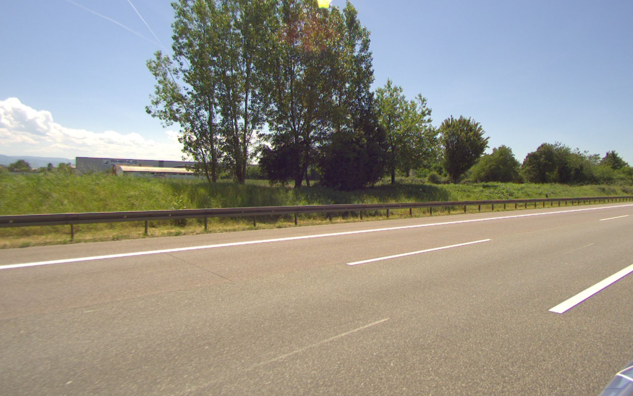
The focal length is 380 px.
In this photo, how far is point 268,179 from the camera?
24.7 m

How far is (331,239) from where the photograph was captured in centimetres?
1119

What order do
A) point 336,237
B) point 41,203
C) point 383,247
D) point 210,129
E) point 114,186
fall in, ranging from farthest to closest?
point 210,129, point 114,186, point 41,203, point 336,237, point 383,247

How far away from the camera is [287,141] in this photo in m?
24.6

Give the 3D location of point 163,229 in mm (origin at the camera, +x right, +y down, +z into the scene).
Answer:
(-5343, 1048, 13364)

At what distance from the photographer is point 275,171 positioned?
24.4 meters

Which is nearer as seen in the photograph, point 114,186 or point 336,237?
point 336,237

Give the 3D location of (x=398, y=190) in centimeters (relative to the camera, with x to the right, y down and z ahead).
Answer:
(587, -48, 2663)

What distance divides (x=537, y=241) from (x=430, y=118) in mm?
21448

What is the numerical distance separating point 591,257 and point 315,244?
6293 millimetres

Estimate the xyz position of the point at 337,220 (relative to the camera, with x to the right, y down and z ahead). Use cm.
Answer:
(101, 101, 1786)

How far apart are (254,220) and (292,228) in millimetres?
2702

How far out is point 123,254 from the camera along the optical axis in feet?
29.5

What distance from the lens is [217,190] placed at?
18197mm

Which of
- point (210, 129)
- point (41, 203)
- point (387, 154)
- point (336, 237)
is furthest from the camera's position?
point (387, 154)

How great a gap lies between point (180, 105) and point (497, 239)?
1969 centimetres

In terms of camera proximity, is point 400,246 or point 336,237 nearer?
point 400,246

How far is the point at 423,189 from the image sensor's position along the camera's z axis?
92.6 feet

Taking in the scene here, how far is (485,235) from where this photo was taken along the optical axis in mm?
11833

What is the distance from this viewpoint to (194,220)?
1516 cm

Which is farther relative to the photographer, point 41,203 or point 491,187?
point 491,187

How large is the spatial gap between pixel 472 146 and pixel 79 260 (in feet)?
124

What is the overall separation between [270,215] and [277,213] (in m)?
2.36
